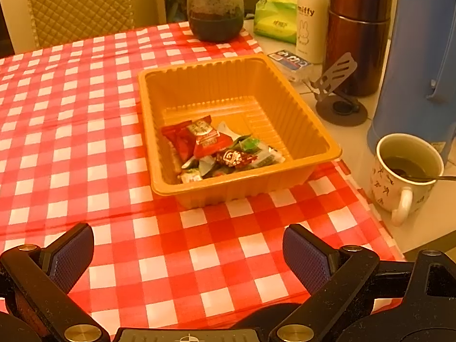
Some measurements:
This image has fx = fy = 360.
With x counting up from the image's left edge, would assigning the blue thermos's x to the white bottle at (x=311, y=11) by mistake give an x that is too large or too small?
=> too large
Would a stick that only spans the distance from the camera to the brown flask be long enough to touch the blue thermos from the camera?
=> yes
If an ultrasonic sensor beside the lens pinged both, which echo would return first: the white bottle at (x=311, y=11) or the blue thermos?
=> the blue thermos
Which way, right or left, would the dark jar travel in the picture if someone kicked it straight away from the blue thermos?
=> left
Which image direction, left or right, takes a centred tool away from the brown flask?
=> left
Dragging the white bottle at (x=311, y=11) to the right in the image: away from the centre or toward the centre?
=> away from the centre
